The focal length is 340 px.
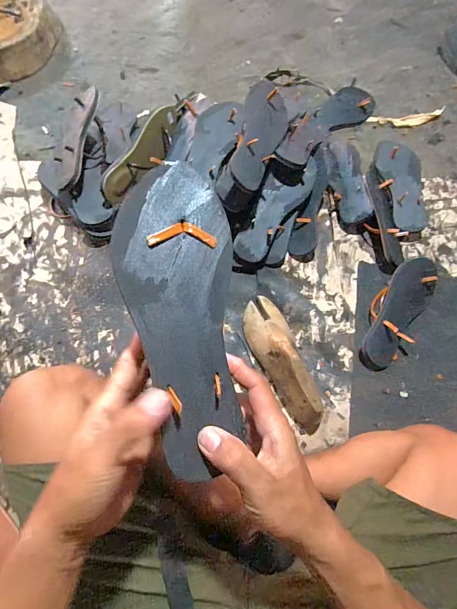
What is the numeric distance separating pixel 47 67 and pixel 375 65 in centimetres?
92.0

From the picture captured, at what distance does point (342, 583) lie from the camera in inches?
10.27

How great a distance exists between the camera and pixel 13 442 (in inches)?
15.78

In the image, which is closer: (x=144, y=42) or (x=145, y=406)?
(x=145, y=406)

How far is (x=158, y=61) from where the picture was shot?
954 mm

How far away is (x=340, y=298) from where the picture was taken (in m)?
0.68

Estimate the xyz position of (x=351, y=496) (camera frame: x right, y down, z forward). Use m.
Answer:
(0.157, 0.244, 0.431)

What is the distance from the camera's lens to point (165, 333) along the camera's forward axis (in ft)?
0.87

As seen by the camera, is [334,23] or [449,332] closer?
[449,332]

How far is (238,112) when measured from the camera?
2.161 ft

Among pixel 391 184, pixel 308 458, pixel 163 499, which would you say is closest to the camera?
pixel 163 499

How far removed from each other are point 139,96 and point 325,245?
641 mm

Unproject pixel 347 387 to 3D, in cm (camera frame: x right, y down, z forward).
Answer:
(21.5, 15.0, 61.3)

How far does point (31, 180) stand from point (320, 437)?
0.83m

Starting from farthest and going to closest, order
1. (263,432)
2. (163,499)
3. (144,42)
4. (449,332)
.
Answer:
(144,42) > (449,332) > (163,499) > (263,432)

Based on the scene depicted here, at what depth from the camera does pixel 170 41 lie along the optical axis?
3.236ft

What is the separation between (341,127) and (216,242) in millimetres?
718

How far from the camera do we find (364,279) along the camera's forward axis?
689 millimetres

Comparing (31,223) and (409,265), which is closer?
(409,265)

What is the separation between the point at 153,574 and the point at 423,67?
1252 millimetres

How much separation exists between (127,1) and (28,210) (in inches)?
31.85

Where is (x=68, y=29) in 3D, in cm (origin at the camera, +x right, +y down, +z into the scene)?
(-47.9, -82.5, 101.6)

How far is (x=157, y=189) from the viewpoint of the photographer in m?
0.27
